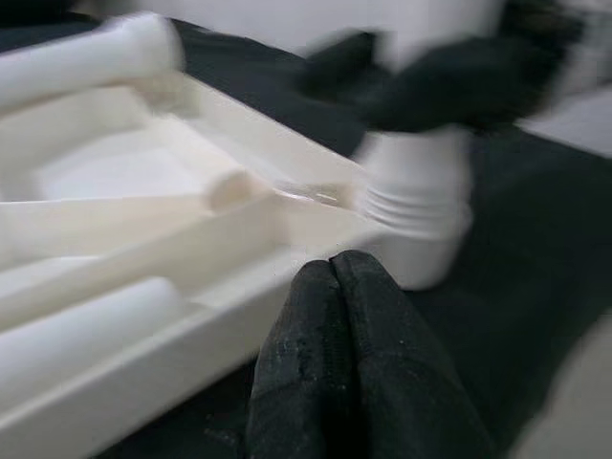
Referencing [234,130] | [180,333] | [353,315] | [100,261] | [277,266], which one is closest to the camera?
[353,315]

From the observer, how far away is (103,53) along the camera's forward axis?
34.8 cm

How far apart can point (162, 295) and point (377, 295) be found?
11.1 centimetres

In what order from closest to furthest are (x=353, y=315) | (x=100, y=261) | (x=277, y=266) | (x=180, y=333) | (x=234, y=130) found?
1. (x=353, y=315)
2. (x=180, y=333)
3. (x=100, y=261)
4. (x=277, y=266)
5. (x=234, y=130)

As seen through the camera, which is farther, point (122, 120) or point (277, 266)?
point (122, 120)

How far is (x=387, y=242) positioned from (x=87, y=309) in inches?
5.17

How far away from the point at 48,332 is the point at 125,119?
26.9 cm

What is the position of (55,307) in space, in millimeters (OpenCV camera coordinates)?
(-105, 31, 160)

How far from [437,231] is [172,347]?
0.13 metres

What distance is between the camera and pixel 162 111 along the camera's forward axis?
0.37m

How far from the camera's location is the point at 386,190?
0.19 meters

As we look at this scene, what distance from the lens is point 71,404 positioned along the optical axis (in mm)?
119

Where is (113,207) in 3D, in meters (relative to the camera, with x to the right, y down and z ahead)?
(-0.106, -0.013, 0.208)

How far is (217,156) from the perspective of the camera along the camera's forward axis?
25.0 centimetres

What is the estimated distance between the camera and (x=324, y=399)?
0.185 ft

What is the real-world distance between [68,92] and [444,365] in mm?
412

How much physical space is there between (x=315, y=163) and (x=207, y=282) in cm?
10.3

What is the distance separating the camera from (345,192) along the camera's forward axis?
0.704 ft

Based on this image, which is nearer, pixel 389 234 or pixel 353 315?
pixel 353 315

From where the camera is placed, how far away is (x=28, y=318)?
0.15 meters

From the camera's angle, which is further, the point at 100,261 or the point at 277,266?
the point at 277,266

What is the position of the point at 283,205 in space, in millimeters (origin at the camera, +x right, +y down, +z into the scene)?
(-15, -14, 214)

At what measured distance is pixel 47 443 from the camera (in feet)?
0.39
